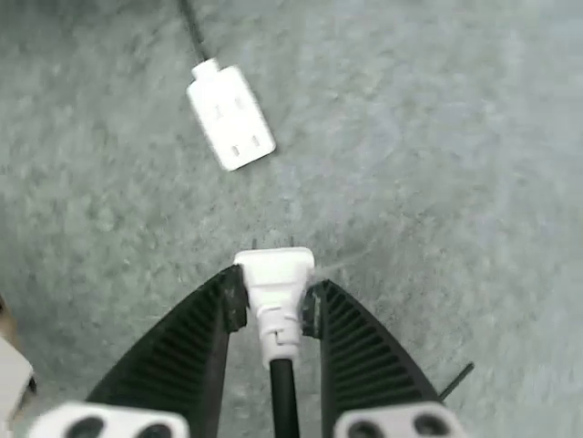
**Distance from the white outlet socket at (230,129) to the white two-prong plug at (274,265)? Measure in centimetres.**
Roughly 11.1cm

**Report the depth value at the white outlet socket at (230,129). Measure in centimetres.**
Roughly 21.7cm

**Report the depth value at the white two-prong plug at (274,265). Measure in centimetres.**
Roughly 12.9cm

